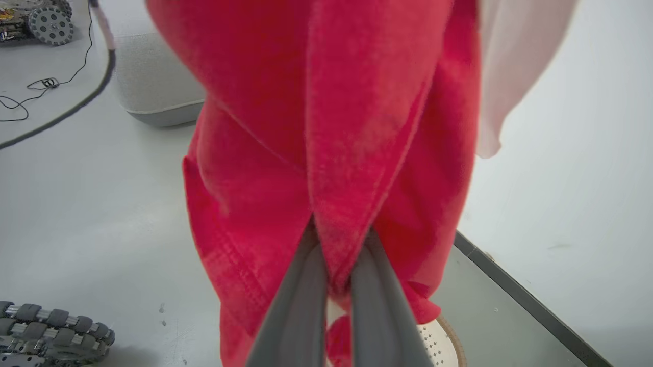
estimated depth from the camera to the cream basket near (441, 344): 39 cm.
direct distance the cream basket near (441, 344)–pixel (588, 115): 42 cm.
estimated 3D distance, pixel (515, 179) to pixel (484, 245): 18 cm.
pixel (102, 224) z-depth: 52 cm.
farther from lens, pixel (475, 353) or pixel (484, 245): Pixel (484, 245).
